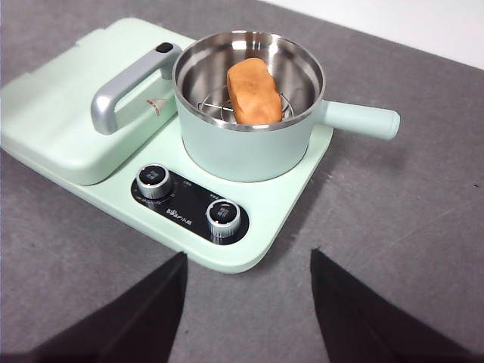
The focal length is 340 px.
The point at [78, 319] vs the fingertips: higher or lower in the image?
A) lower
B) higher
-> A
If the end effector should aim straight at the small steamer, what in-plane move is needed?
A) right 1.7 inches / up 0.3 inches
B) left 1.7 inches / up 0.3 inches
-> B
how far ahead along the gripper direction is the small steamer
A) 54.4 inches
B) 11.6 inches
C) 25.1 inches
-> B
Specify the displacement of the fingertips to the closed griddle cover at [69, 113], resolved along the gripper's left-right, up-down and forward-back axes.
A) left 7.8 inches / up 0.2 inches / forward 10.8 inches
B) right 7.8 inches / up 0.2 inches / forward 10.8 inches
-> A
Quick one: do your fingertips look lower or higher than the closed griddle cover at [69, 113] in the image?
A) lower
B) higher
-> A
